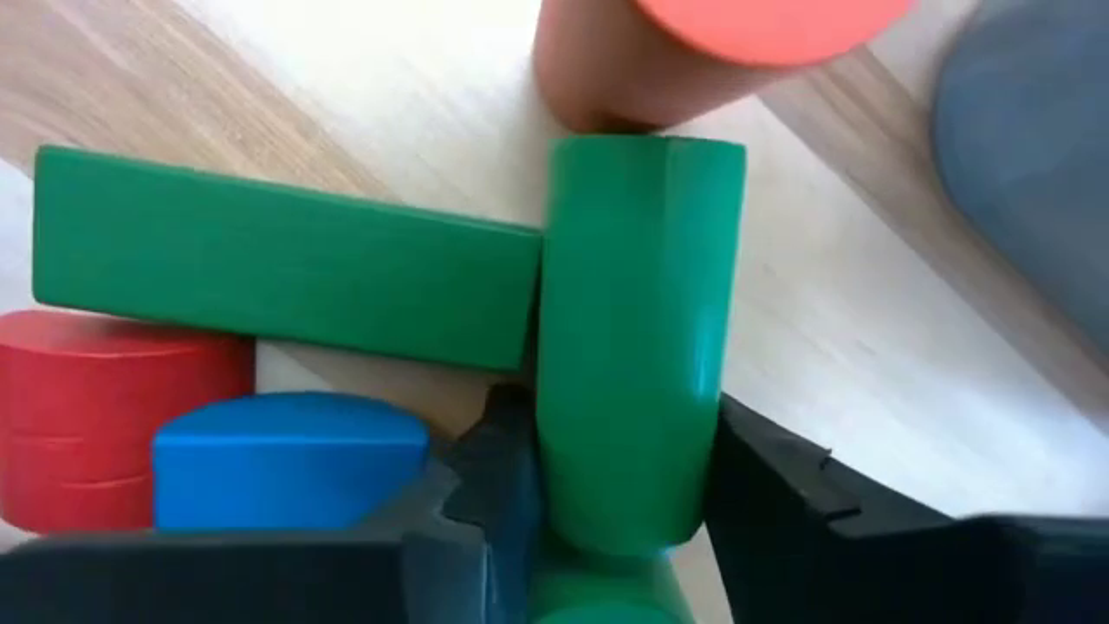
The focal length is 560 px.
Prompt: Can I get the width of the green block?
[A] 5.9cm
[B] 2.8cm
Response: [B]

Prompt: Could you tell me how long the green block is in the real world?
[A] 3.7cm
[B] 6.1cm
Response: [B]

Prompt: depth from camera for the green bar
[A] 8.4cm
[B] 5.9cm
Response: [A]

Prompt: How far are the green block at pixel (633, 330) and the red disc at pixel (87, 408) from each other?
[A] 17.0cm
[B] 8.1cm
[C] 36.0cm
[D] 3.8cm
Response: [B]

